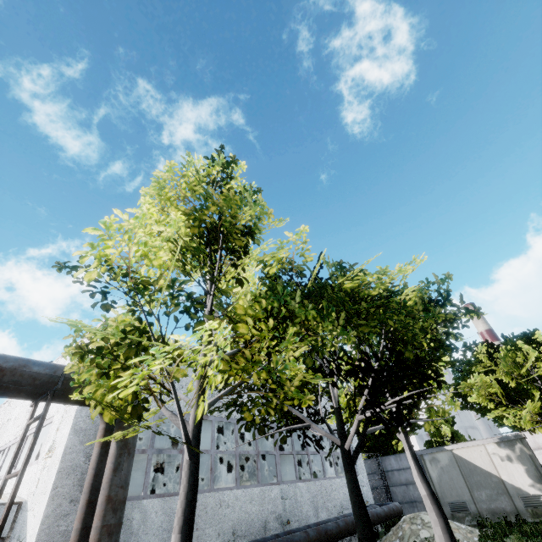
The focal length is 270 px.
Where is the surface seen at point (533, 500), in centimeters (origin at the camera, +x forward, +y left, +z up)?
(1310, -1271, -1112)

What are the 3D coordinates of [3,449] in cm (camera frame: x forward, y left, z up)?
(1139, 1123, -749)

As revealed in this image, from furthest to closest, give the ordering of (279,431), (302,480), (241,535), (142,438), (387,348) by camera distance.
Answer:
(142,438) > (302,480) > (241,535) > (279,431) > (387,348)

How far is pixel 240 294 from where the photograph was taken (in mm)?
6969

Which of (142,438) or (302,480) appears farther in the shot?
(142,438)

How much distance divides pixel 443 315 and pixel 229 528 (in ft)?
34.1

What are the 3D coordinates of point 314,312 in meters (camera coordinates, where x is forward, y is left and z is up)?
(5.00, -0.80, -0.76)

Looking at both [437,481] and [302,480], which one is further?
[437,481]

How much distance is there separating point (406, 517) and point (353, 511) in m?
10.4

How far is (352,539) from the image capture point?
1422cm

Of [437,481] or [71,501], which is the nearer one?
[71,501]

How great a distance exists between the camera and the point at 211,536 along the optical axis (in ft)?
29.9

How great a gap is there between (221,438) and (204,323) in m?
27.1

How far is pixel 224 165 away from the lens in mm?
6996

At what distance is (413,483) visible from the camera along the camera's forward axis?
62.8ft

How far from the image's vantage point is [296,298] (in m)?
5.28

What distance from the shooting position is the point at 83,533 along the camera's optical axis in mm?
6066

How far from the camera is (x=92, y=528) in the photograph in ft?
18.8

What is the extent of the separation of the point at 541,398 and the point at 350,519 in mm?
15811

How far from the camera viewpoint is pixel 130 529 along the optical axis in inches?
300

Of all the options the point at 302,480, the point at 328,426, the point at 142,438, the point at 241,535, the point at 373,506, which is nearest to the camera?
the point at 328,426

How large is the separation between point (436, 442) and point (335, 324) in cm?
2955

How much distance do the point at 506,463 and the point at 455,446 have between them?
7.30 feet
